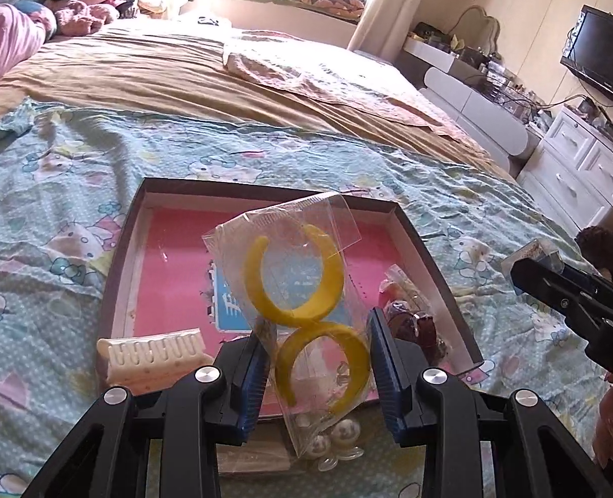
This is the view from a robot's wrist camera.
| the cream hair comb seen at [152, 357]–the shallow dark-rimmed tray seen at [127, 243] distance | 0.115 meters |
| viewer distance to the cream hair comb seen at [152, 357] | 0.165 meters |
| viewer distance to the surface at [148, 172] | 0.343 meters |
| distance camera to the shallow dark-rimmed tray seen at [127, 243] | 0.235 meters |
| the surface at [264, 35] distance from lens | 1.267 meters |
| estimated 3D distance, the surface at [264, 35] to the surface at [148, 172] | 1.327 meters |
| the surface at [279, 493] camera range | 0.156 meters |
